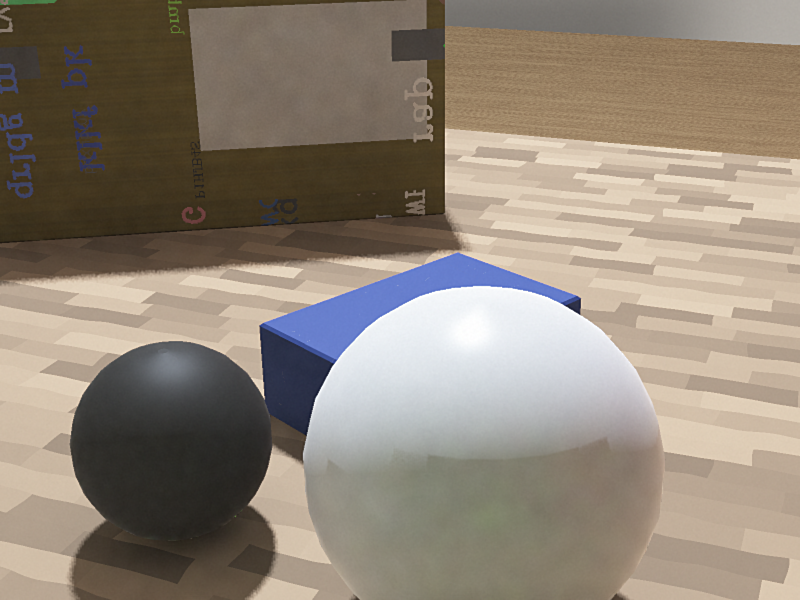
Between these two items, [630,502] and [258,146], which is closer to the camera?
[630,502]

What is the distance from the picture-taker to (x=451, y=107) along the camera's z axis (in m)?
3.677

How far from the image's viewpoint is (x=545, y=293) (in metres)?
0.304

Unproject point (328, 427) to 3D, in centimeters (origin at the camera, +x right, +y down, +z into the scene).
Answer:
(-1.2, 2.2, 19.8)

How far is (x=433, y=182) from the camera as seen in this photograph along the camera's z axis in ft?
1.432

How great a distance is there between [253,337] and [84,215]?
11.4 cm

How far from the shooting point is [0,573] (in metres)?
0.240

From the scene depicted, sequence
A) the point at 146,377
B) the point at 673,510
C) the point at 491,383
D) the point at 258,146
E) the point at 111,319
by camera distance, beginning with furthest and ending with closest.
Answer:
the point at 258,146 → the point at 111,319 → the point at 673,510 → the point at 146,377 → the point at 491,383

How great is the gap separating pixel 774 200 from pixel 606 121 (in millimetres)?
3115

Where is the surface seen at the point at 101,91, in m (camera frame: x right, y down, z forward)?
(-0.106, -0.074, 0.404)

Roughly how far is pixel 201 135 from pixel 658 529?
0.237 m

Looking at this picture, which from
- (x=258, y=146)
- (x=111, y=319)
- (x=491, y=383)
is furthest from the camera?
(x=258, y=146)

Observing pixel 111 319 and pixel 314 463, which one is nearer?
pixel 314 463

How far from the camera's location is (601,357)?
0.196m

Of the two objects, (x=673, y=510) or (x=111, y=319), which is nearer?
(x=673, y=510)

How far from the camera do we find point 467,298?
20.2 cm

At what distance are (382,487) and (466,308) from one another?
0.035m

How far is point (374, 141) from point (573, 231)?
0.267 ft

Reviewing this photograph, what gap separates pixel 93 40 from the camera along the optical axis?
1.302 feet

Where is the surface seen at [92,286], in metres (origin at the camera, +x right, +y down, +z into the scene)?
(-0.103, -0.005, 0.382)

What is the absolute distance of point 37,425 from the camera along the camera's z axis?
0.297 meters

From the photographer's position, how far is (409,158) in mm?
431

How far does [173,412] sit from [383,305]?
8.5 cm
